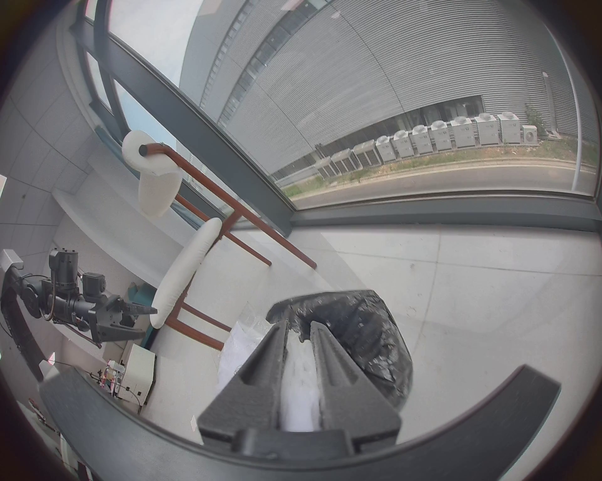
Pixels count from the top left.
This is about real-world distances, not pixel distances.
The Euclidean distance from the spot at (x=393, y=225) to the spot at (x=432, y=208) measures 157 mm.
From the camera, the spot at (x=233, y=141) is more distant than the spot at (x=393, y=225) by 177 mm.
From the viewpoint of this photo, the spot at (x=289, y=172) is 747 mm away.
Relative to the camera, the spot at (x=432, y=208) sits at a depth of 425 mm.
Relative to the camera, the spot at (x=400, y=158) sits at a depth of 416 mm.
Seen from the camera, the spot at (x=161, y=165) lies at a depth of 302 mm.
